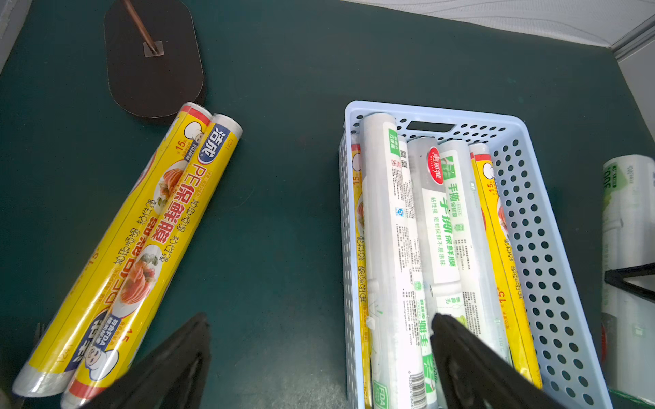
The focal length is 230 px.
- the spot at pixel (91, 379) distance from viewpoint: 21 centimetres
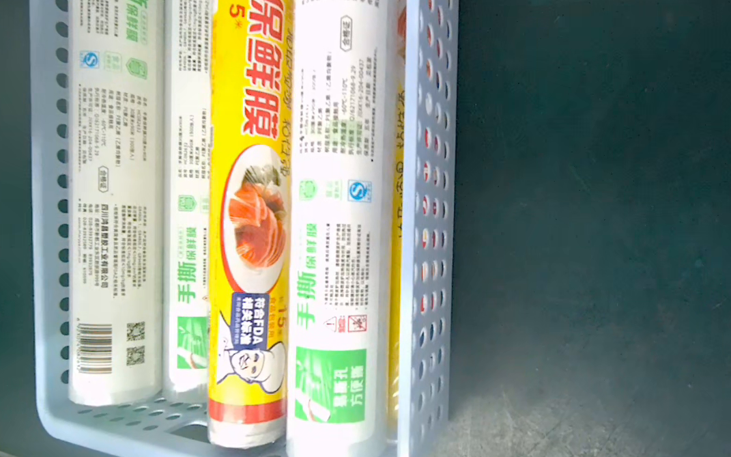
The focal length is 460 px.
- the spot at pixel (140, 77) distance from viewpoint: 28 centimetres
